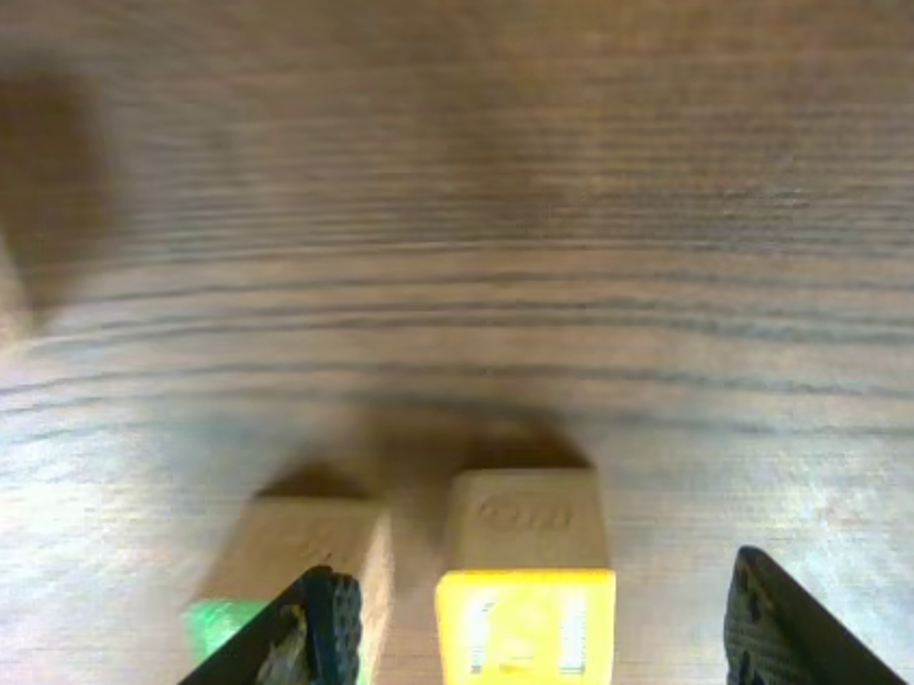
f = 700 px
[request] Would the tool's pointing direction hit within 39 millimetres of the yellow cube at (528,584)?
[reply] yes
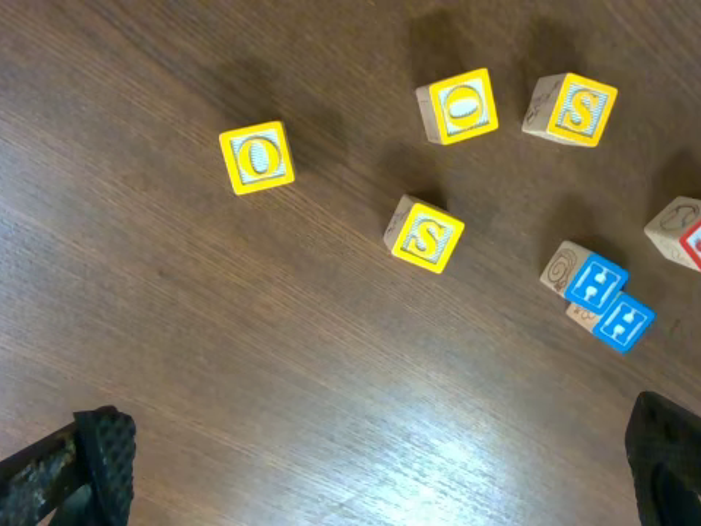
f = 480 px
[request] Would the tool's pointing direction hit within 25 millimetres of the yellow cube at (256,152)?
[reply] no
